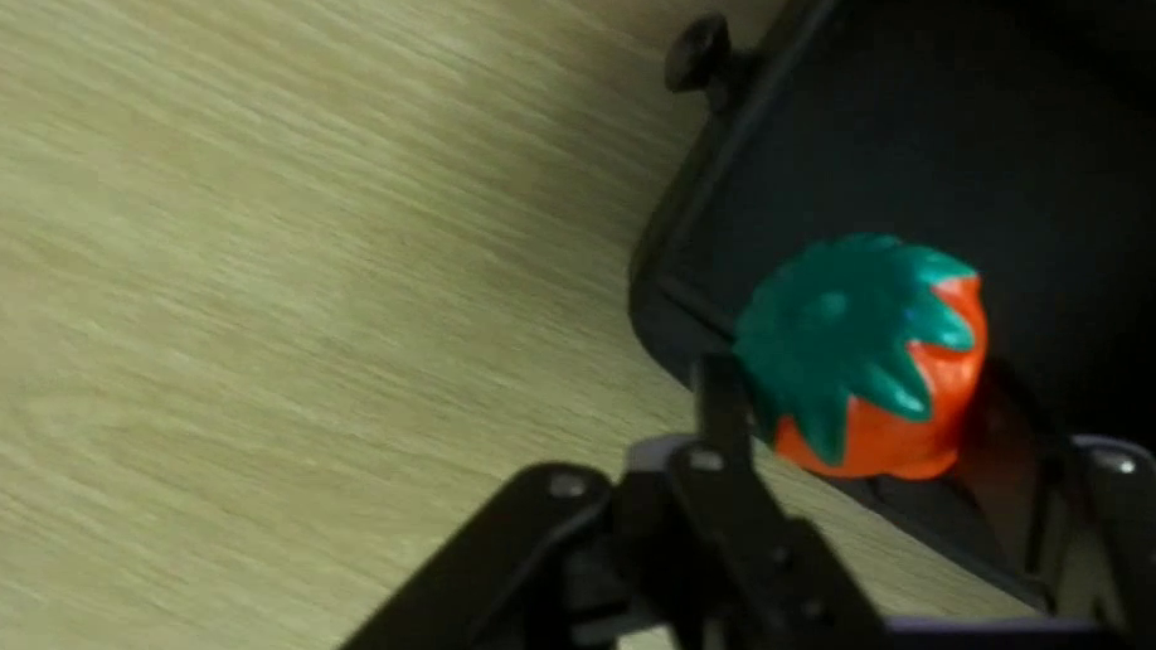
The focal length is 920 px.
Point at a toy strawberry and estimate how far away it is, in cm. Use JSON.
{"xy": [870, 353], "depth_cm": 15.2}
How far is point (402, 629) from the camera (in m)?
0.092
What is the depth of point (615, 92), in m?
0.281
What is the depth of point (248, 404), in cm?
30.1
